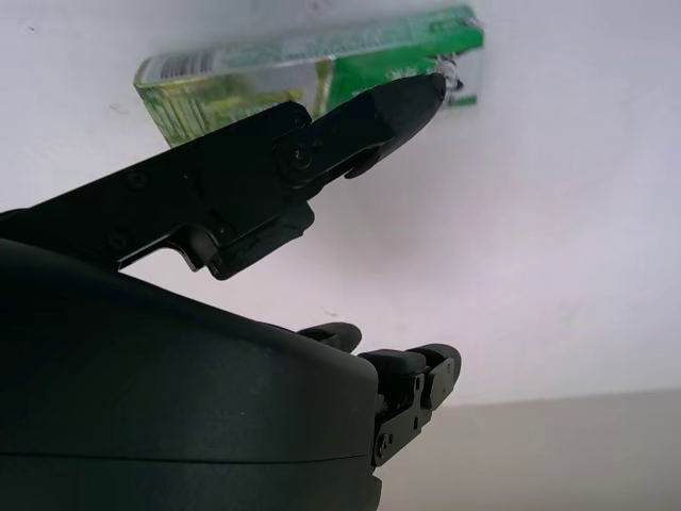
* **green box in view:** true
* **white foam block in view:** false
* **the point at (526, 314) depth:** 385 mm
